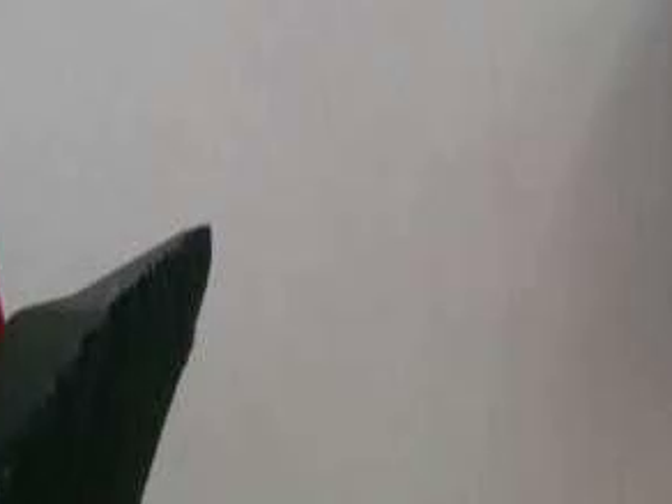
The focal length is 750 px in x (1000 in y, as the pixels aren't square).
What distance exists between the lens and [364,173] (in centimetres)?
47.6

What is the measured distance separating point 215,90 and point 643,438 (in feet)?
1.100

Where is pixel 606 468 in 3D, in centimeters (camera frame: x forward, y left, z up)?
(50.2, -19.2, -11.5)

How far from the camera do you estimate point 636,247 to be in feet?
1.512

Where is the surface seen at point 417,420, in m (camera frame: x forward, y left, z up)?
(0.513, -0.059, -0.088)

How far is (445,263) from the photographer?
48.3 cm

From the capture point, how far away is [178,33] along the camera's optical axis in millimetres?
473

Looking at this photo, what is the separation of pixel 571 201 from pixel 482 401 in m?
0.121

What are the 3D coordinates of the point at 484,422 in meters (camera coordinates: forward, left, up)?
(0.507, -0.105, -0.089)

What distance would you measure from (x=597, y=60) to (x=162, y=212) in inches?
11.27

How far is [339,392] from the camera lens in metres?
0.517

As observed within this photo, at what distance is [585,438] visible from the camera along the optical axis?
49.9 cm

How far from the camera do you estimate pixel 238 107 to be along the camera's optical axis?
0.479 m

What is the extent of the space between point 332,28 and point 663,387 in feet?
0.931

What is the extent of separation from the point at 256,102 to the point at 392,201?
97mm

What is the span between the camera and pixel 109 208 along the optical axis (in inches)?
20.02

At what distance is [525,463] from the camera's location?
1.674ft

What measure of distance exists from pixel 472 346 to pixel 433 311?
0.106ft
